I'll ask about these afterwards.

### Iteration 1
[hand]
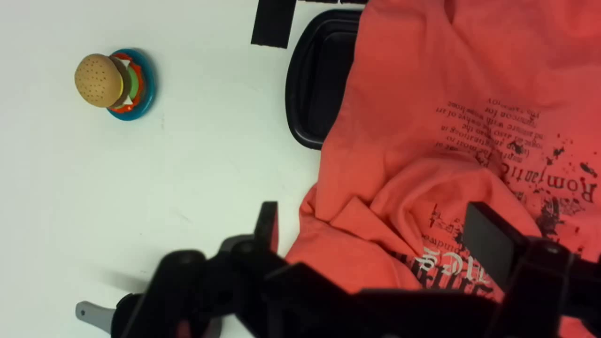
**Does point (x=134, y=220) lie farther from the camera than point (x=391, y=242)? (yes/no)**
yes

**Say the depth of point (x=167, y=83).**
0.472 m

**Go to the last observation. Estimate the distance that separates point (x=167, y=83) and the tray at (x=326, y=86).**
0.224 m


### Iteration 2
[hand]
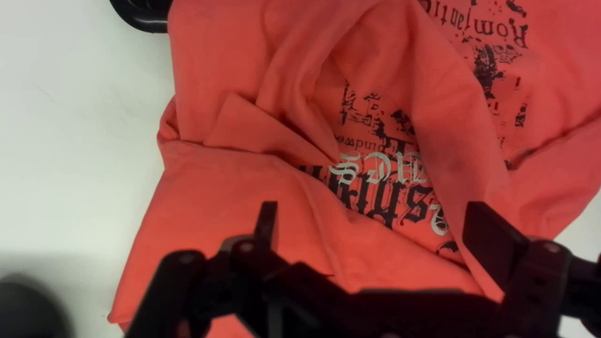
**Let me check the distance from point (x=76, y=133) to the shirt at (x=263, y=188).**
0.165 m


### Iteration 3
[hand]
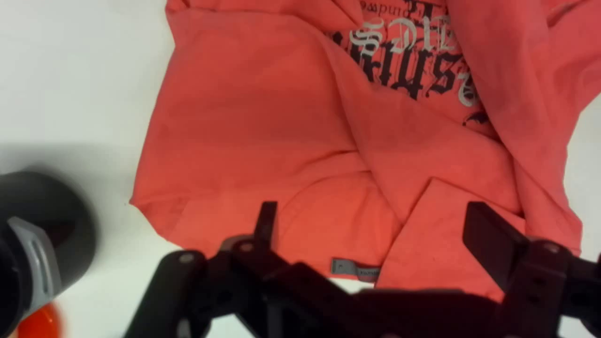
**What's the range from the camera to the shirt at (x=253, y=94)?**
0.254 m

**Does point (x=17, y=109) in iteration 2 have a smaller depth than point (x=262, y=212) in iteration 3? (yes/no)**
no

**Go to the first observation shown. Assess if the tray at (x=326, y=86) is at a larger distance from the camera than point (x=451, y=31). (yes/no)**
yes

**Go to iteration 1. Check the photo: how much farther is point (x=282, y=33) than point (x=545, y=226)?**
0.097 m

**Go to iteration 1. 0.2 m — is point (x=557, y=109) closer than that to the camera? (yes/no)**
no

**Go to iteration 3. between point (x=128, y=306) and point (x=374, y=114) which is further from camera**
point (x=128, y=306)

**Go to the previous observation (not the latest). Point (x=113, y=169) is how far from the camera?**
0.284 m

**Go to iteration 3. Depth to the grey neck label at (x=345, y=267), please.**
0.293 m

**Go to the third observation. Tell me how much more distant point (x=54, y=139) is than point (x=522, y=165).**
0.038 m

